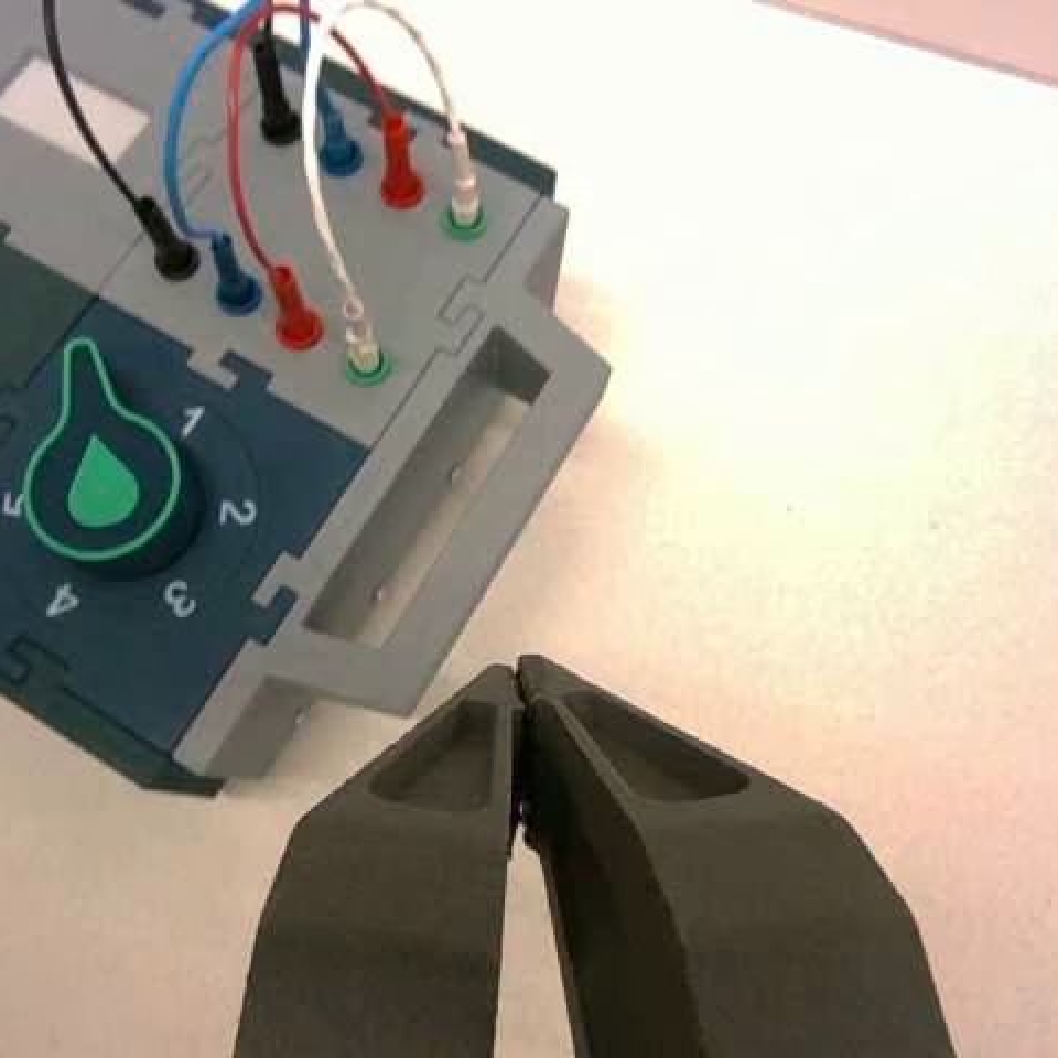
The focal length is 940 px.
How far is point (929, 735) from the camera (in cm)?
32.4
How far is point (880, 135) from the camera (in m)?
0.395
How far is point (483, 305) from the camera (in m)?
0.276
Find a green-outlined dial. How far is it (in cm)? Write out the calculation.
Pixel: (109, 483)
Edge pixels: (29, 524), (155, 424)
Span in the image = √((155 − 29)² + (524 − 424)²) = 161 px
Actual span ≈ 4.1 cm
Depth = focal length × actual span / span in the image = 940 × 4.1 / 161 = 23.9 cm
